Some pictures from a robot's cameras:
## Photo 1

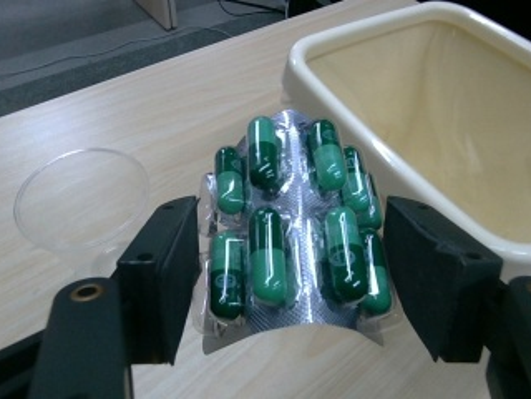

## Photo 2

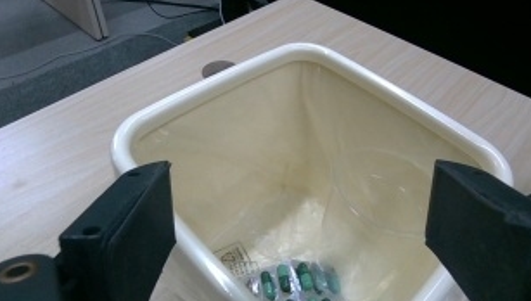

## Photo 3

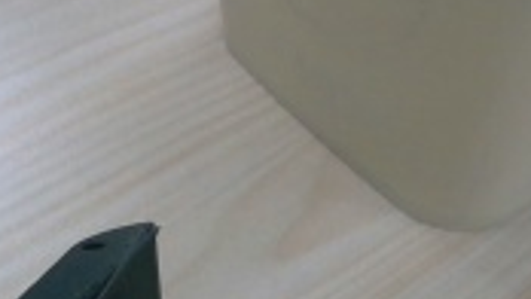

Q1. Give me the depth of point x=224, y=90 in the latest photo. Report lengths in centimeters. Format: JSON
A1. {"value_cm": 24.9}

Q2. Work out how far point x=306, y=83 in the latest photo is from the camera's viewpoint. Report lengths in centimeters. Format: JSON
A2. {"value_cm": 21.9}

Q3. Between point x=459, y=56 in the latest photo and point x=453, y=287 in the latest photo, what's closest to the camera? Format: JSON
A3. {"value": "point x=459, y=56 in the latest photo"}

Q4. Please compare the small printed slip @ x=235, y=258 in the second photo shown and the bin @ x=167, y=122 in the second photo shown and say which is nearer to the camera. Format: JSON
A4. {"value": "bin"}

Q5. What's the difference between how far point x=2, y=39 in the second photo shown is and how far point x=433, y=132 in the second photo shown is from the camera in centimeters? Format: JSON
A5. {"value_cm": 145.8}

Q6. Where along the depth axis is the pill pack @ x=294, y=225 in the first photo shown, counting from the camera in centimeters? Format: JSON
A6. {"value_cm": 9.4}

